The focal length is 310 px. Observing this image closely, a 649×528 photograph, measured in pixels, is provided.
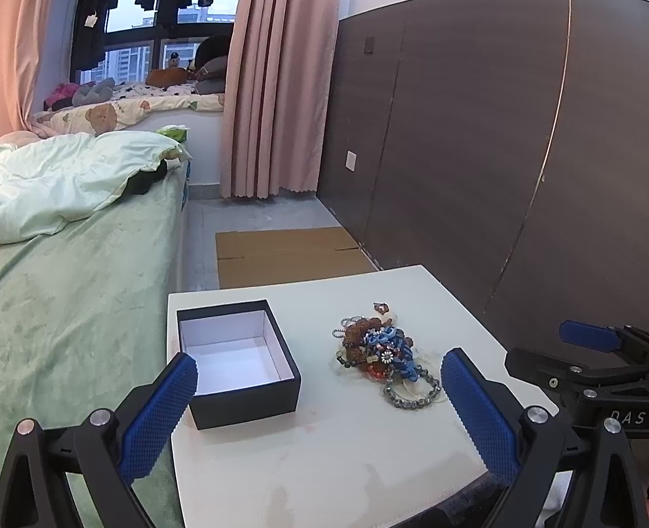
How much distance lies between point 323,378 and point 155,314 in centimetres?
25.3

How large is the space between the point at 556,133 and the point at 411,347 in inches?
25.28

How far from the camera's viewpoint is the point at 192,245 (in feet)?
4.56

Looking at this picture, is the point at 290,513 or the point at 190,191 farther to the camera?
the point at 190,191

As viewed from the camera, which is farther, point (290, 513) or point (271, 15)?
point (271, 15)

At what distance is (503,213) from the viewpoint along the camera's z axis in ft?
2.47

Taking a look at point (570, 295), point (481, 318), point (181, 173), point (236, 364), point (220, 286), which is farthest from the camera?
point (220, 286)

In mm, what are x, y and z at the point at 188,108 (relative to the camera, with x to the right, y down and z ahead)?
(-786, -901, 1503)

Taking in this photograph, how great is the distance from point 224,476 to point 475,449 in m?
0.26

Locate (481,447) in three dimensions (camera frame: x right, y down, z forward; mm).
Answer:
(47, 55, 72)

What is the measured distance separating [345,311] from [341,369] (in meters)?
0.11

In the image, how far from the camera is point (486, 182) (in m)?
0.80

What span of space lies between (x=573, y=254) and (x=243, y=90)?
1643 millimetres

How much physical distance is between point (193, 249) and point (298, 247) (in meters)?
0.50

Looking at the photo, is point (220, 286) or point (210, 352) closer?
point (210, 352)

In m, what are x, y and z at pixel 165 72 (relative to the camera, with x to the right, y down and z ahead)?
(-1.221, -1.477, 1.809)

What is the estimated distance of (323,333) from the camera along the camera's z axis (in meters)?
0.41

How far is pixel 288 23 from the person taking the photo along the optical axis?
1299 mm

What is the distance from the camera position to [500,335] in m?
0.78

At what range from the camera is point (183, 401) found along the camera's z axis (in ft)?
0.31

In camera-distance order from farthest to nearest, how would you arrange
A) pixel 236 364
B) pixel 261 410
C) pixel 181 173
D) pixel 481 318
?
1. pixel 181 173
2. pixel 481 318
3. pixel 236 364
4. pixel 261 410

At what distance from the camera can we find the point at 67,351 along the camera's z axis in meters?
0.29

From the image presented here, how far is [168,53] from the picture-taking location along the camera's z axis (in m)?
1.94
